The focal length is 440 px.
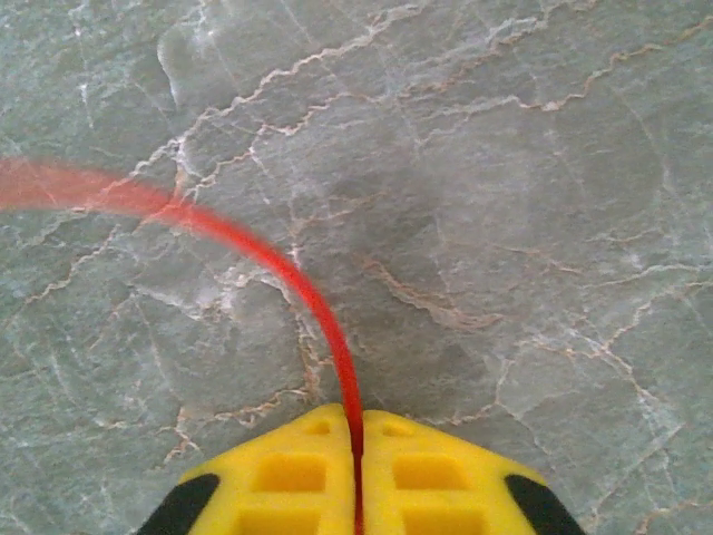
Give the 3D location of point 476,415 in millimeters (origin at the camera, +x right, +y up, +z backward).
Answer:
(25, -32, -93)

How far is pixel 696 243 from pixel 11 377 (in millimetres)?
148

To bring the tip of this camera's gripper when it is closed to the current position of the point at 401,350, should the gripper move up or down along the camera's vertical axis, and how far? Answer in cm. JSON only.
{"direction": "up", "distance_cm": 1.7}

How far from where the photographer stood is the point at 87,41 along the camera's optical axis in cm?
8.8

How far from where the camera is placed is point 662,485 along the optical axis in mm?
93

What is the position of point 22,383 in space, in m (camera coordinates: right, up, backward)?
(-0.074, -0.026, -0.094)

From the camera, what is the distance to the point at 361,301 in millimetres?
91

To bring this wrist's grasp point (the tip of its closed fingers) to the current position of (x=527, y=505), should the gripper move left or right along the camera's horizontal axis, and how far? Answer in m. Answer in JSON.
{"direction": "right", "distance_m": 0.021}

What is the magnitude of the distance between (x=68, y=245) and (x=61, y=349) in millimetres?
23

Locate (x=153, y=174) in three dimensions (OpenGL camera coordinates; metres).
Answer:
(-0.043, 0.019, -0.090)

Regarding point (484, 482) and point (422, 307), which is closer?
point (484, 482)

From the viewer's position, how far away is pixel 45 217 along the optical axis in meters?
0.091

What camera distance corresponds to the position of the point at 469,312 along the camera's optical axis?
0.298 feet

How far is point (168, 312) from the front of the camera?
9.2 centimetres

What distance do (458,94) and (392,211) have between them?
27 millimetres

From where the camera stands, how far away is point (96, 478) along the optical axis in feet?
0.314

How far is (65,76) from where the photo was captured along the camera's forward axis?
0.089 metres

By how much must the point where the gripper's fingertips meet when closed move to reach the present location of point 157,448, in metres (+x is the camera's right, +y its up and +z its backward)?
(-0.045, -0.005, -0.001)

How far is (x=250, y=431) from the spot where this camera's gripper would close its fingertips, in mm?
24

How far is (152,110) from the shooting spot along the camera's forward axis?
0.089 metres

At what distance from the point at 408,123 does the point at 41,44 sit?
0.077m

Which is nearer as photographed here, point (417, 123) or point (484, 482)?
point (484, 482)

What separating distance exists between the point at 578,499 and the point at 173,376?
9.2 centimetres
